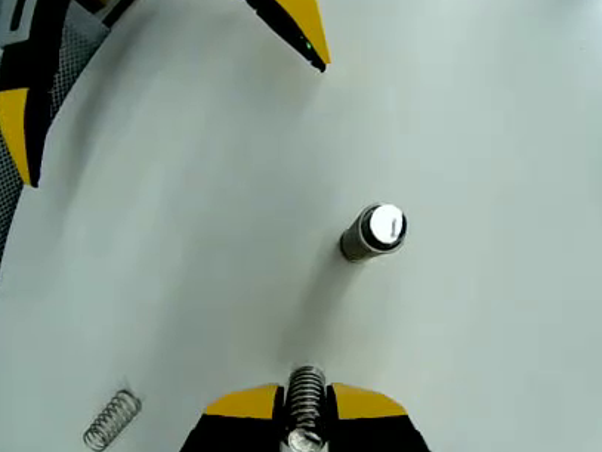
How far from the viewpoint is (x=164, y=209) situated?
0.150 metres

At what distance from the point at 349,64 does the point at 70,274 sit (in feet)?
0.668

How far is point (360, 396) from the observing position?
9.1 centimetres

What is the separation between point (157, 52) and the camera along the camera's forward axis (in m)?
0.168

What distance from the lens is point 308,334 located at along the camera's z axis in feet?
0.458

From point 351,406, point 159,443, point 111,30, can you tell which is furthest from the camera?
point 111,30

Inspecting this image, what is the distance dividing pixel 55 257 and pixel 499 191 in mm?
264

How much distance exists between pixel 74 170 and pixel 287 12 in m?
0.152

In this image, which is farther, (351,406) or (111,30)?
(111,30)

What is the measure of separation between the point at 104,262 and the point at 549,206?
26.3 centimetres

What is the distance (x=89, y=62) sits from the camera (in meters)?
0.169

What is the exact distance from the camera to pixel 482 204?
0.149 m

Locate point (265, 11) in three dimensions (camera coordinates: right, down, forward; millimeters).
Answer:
(-17, -99, 119)

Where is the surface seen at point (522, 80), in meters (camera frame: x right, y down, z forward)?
(0.156, -0.106, 0.163)

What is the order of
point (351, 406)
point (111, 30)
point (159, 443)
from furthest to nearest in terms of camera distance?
point (111, 30) → point (159, 443) → point (351, 406)

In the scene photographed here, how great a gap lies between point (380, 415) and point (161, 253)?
0.406ft

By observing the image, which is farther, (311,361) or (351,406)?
(311,361)

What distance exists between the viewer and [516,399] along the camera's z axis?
130 millimetres

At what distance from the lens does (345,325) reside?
14.0 centimetres

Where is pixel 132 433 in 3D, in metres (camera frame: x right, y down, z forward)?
(-0.098, 0.117, 0.130)

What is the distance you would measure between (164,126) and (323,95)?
0.089 m

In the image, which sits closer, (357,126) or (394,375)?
(394,375)

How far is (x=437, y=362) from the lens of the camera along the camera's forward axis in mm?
136
